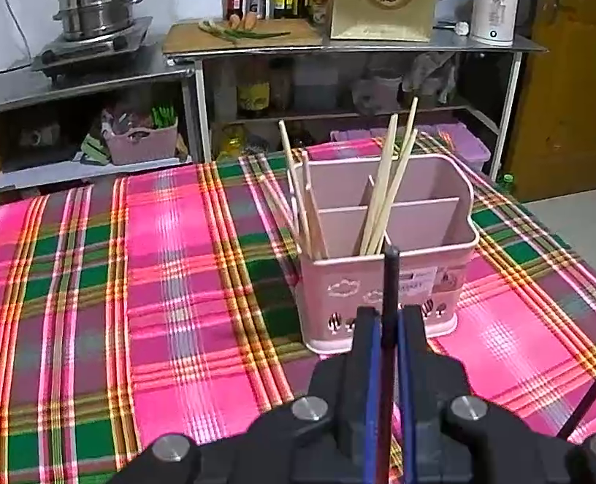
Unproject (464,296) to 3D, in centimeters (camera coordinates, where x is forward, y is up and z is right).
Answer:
(43.8, -5.8, 16.9)

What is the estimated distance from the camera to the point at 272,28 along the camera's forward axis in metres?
1.229

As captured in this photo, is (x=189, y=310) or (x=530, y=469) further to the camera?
(x=189, y=310)

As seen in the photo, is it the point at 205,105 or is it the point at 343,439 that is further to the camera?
the point at 205,105

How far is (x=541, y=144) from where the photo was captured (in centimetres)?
155.8

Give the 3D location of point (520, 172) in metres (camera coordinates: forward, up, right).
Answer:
(1.611, 0.270, 0.876)

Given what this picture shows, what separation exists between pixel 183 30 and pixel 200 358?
1.150 metres

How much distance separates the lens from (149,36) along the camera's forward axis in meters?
1.394

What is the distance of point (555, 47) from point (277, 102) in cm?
103.2

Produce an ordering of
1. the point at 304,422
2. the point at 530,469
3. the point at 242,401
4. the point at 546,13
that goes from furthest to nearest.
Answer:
the point at 546,13 > the point at 242,401 > the point at 304,422 > the point at 530,469

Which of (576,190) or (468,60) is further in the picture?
(576,190)

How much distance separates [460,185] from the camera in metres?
0.364

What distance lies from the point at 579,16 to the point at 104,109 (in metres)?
1.641

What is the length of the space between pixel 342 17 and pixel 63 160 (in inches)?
37.01

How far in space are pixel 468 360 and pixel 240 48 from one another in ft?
3.209

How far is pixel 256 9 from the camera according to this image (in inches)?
55.13

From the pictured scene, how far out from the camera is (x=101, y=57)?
3.419 feet

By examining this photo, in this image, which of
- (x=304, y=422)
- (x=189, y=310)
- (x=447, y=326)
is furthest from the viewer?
(x=189, y=310)

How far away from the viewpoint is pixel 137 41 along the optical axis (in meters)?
1.068

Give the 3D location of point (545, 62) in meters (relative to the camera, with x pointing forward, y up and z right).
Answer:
(1.328, 0.639, 0.865)

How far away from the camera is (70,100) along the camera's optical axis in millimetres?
1229

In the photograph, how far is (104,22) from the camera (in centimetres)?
109.9

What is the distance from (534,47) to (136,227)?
4.313 feet
